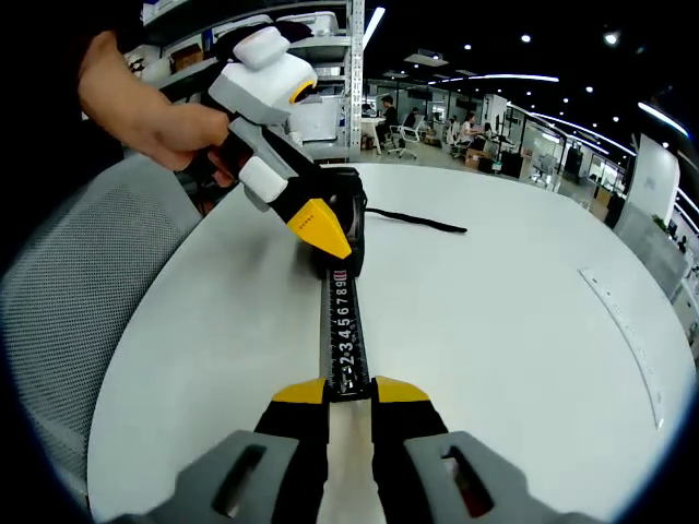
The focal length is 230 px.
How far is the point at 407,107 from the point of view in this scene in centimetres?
460.6

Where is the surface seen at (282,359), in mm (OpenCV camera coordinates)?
(-48, 61, 143)

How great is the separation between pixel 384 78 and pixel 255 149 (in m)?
6.245

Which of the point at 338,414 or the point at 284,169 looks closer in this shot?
the point at 338,414

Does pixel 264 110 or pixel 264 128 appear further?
pixel 264 128

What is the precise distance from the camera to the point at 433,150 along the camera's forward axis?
4.684m

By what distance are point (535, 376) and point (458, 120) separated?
6297 millimetres

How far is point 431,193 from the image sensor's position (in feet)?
1.259

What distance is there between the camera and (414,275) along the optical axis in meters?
0.212

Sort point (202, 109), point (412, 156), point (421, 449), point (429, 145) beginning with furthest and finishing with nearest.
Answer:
1. point (429, 145)
2. point (412, 156)
3. point (202, 109)
4. point (421, 449)

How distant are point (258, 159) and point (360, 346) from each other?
5.41 inches

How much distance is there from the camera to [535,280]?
208mm

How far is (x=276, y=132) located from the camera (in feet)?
0.615

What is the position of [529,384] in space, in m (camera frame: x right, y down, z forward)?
(0.129, 0.085, 0.118)

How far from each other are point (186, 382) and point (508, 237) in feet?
1.308

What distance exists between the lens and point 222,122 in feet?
0.390

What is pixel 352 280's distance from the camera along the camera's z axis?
0.183 metres
